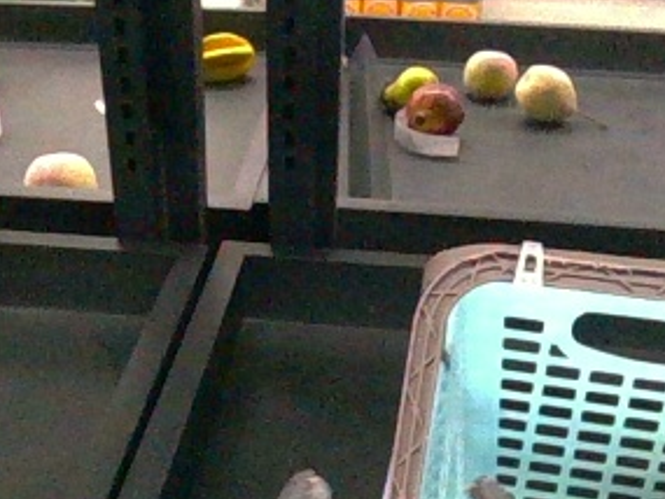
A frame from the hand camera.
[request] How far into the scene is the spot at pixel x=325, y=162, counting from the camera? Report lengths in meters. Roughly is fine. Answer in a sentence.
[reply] In camera coordinates, the spot at pixel x=325, y=162 has a depth of 0.87 m.
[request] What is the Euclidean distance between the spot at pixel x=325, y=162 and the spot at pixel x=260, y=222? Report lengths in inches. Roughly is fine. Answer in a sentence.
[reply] The segment joining the spot at pixel x=325, y=162 and the spot at pixel x=260, y=222 has a length of 4 in.
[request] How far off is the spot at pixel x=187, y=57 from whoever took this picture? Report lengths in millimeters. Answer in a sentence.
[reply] The estimated depth of the spot at pixel x=187, y=57 from the camera is 837 mm.
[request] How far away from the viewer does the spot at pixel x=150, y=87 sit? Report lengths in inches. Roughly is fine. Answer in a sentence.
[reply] The z-distance from the camera to the spot at pixel x=150, y=87 is 32 in.
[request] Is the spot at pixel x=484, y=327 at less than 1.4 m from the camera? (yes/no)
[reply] Yes.
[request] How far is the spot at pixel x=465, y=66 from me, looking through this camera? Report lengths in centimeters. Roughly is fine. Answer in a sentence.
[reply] In camera coordinates, the spot at pixel x=465, y=66 has a depth of 145 cm.
